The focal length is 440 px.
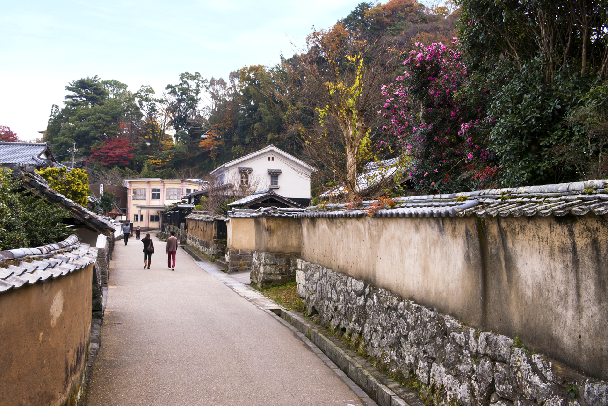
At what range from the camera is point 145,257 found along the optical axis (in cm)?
2233

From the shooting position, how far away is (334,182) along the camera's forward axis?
1115 centimetres

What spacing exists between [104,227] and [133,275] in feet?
30.4

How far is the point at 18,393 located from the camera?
3309 millimetres

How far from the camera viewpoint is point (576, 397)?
338cm

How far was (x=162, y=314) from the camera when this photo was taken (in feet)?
38.7

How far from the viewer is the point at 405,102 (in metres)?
14.3

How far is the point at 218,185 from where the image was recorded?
1598 inches

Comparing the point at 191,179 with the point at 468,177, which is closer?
the point at 468,177

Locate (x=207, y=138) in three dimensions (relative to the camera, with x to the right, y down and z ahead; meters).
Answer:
(-13.19, -8.78, 60.19)

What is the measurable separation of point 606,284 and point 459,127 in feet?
34.0

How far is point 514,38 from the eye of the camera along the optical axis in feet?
35.8

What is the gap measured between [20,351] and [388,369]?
5063mm

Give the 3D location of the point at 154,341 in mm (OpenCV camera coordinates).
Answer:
(-3099, 2857, 9109)

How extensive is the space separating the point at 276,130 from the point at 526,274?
156 ft

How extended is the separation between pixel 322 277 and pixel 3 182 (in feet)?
22.0

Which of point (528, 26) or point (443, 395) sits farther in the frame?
point (528, 26)

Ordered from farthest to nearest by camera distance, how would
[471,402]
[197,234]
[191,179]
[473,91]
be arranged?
[191,179] > [197,234] > [473,91] > [471,402]

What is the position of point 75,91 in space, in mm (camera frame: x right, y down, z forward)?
(-35384, -17276, 68250)

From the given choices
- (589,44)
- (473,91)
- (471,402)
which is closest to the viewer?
(471,402)

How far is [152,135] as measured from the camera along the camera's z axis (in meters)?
66.6

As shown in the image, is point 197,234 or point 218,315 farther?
point 197,234

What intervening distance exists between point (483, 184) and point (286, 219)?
7437mm
